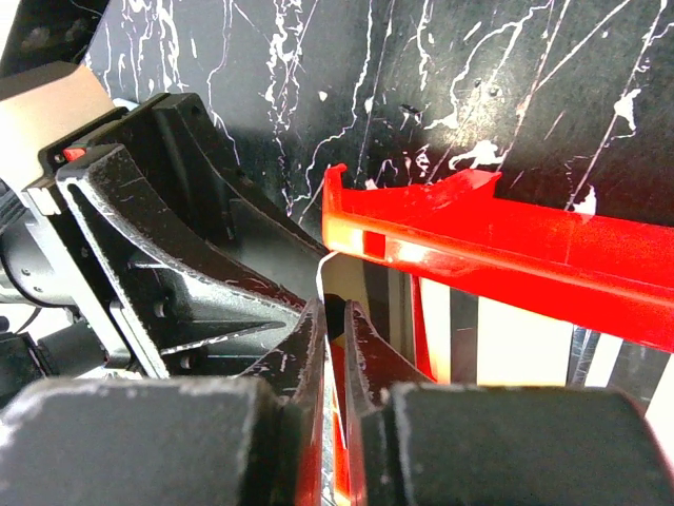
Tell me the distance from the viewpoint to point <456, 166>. Point <456, 166> has a depth from the camera of 167 mm.
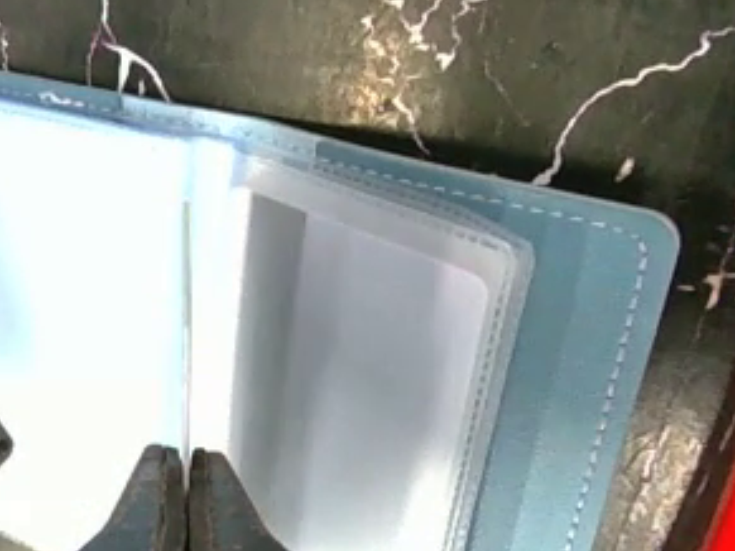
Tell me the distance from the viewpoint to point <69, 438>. Point <69, 438> has a depth from the camera of 200 mm.
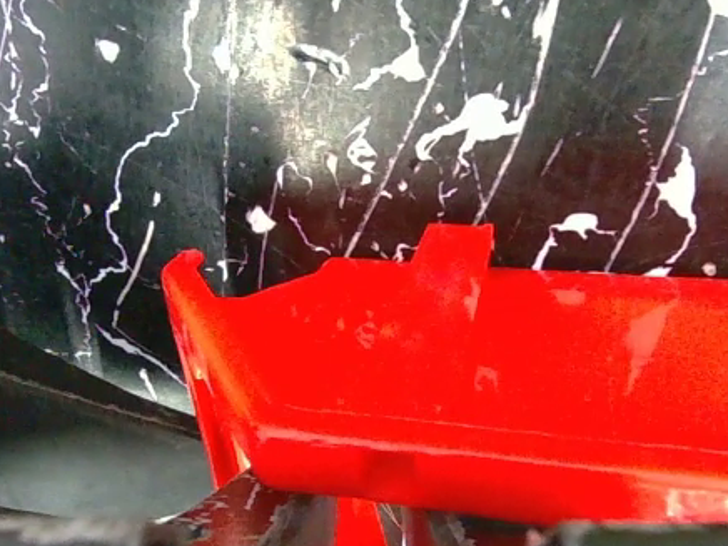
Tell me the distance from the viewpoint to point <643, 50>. Point <643, 50> has a depth from the camera of 122 mm.
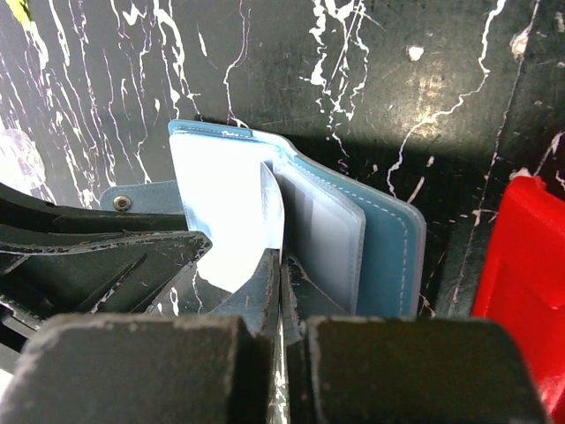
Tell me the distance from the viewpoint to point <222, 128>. Point <222, 128> has a depth from the camera of 172 mm.
